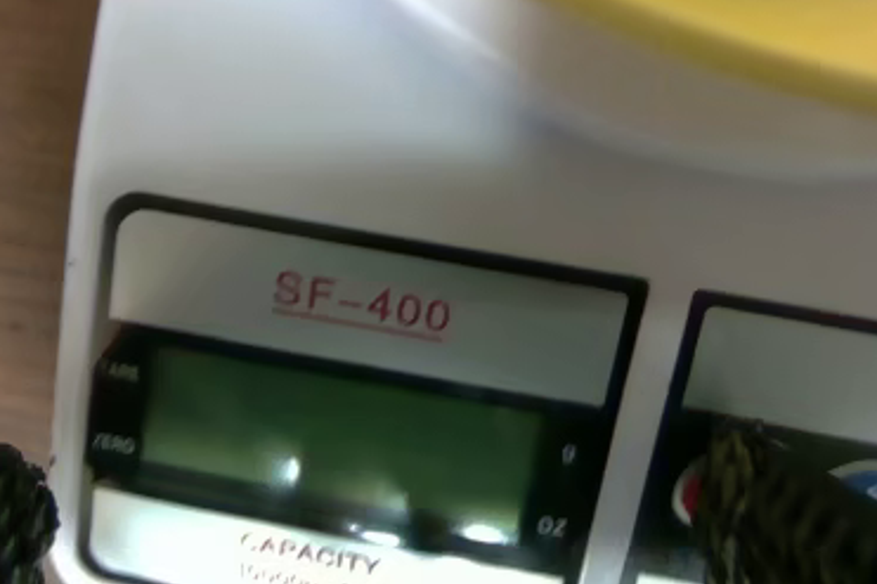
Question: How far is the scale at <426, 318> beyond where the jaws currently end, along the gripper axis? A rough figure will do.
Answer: 1 cm

